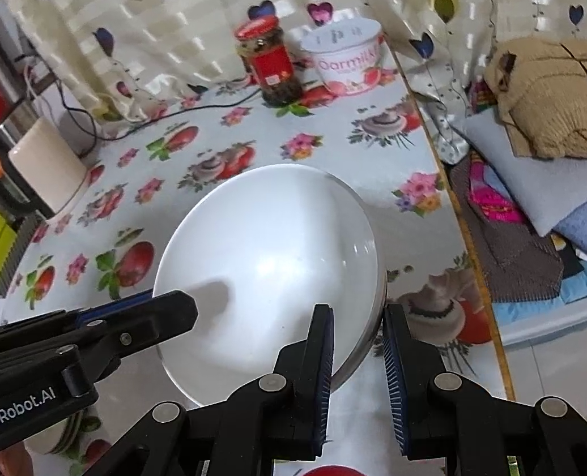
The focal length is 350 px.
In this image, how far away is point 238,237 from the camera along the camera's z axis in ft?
0.60

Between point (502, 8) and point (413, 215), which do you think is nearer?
point (413, 215)

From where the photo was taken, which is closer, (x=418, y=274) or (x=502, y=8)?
(x=418, y=274)

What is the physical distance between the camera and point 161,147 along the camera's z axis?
57.8 cm

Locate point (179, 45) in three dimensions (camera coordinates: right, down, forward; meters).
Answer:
(-0.220, -0.341, 0.542)

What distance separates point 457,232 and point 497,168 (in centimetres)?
33.8

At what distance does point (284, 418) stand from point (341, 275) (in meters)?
0.10

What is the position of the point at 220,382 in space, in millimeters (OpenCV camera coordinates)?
(-36, 66, 149)

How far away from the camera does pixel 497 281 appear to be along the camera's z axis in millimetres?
505

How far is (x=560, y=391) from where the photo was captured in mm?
638

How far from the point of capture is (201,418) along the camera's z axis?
74 millimetres

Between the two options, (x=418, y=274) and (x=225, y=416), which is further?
(x=418, y=274)

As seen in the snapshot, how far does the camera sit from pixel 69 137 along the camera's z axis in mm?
700

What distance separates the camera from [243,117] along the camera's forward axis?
530 mm

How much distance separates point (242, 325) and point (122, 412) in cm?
23.5

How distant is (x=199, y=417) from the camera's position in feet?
0.25

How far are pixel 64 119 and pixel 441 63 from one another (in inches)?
32.39
